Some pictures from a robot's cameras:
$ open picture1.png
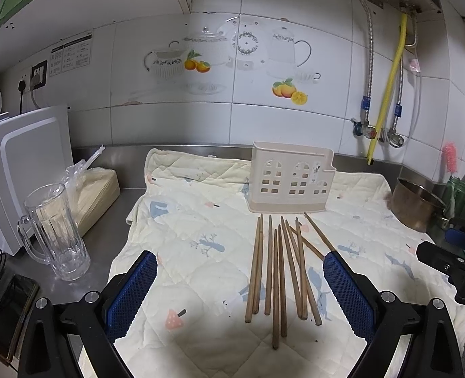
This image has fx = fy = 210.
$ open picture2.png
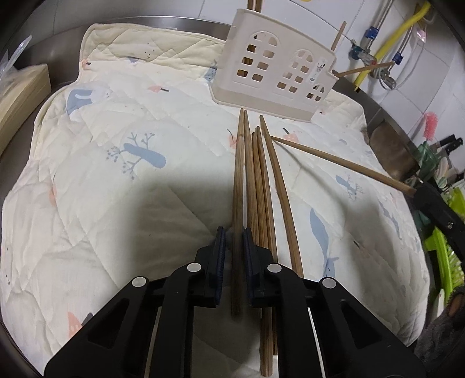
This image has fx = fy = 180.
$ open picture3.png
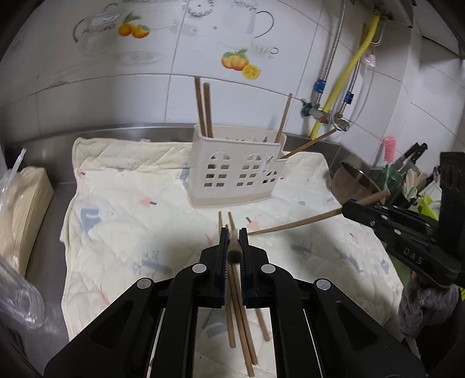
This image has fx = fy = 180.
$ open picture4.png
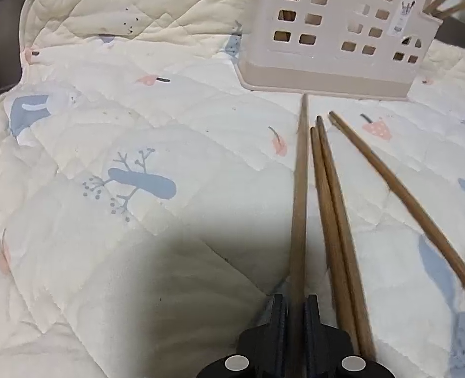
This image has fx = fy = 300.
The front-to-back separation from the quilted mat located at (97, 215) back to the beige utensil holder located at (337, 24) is 7 cm.
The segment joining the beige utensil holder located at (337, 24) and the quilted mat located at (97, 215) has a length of 23 cm.
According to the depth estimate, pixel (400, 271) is 13 cm from the camera.
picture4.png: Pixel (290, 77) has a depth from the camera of 25 cm.
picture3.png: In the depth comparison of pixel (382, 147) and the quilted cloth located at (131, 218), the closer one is the quilted cloth located at (131, 218).
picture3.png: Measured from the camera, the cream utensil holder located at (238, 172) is 31 cm away.
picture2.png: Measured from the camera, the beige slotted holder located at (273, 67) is 20 cm away.
